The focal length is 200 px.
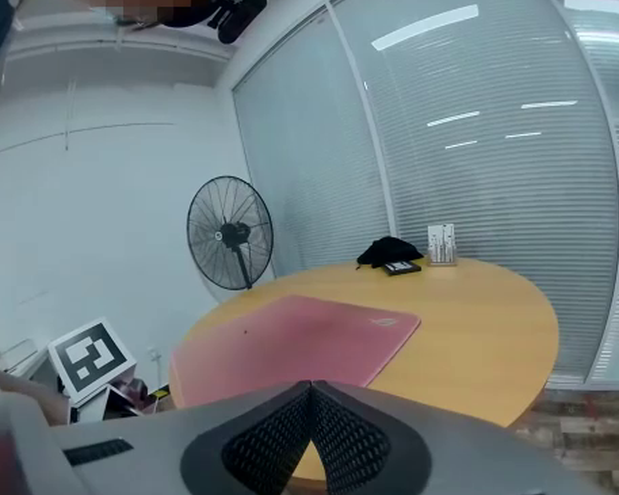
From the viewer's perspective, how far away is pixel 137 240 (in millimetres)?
1208

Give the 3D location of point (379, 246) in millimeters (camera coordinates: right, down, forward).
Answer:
(319, -11, 906)

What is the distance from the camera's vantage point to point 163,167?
1.383 metres

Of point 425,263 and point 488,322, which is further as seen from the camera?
point 425,263

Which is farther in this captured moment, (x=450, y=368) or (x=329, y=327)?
(x=329, y=327)

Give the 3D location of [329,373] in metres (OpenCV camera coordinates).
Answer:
(0.028, 0.173, 0.249)

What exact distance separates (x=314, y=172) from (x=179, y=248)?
110.1 cm

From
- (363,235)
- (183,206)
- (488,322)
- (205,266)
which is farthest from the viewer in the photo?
(183,206)

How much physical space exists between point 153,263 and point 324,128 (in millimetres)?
1424

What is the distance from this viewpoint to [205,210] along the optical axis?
4.345ft

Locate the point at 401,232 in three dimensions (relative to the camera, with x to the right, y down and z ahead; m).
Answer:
(0.461, -0.084, 0.987)

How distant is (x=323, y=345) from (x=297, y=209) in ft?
3.874

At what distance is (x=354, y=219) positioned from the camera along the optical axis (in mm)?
1153

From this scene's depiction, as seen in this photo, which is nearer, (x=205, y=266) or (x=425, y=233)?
(x=425, y=233)

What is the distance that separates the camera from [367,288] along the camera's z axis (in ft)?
1.889

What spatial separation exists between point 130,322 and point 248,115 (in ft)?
5.800

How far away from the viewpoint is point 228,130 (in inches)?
67.31

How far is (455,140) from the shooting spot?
2.431 ft

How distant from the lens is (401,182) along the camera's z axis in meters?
0.941

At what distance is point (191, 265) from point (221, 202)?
20.68 inches

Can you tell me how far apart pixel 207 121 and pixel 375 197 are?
5.436ft

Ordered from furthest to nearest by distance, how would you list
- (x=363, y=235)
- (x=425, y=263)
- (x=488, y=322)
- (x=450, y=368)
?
1. (x=363, y=235)
2. (x=425, y=263)
3. (x=488, y=322)
4. (x=450, y=368)

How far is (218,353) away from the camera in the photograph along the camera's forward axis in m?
0.362
